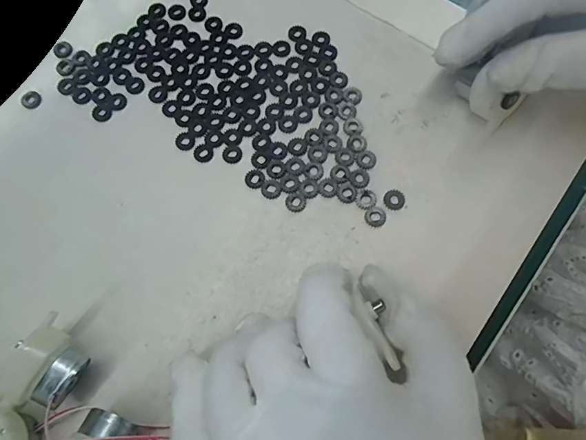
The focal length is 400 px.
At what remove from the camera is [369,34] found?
23.9 centimetres

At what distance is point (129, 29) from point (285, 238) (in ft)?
0.528

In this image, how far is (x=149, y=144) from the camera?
22.5 centimetres

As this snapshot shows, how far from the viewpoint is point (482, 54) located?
0.193 metres

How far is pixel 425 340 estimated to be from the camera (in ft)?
0.533

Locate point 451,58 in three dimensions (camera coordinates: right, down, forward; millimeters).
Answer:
(78, -79, 198)

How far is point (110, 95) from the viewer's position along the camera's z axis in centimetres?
23.3

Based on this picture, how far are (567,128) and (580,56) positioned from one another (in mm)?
55

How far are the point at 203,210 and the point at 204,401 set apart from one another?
95mm

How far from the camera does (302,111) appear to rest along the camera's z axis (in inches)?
8.87

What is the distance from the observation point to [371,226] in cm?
20.5

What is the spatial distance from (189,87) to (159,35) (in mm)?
41

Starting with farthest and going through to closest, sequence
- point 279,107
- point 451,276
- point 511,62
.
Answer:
1. point 279,107
2. point 451,276
3. point 511,62

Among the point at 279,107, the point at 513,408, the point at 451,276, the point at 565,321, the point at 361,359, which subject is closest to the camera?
the point at 361,359

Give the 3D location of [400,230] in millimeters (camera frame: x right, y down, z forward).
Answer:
(55, 5, 205)

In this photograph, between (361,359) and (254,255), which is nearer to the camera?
(361,359)

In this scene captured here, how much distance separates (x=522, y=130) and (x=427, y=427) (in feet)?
0.536

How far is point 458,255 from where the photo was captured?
0.203 metres

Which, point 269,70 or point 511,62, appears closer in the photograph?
point 511,62

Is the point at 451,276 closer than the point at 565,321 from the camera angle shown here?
Yes

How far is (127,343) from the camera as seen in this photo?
0.194m

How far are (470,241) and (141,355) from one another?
0.171 meters

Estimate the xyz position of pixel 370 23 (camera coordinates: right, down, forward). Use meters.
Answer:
(0.046, -0.117, 0.241)
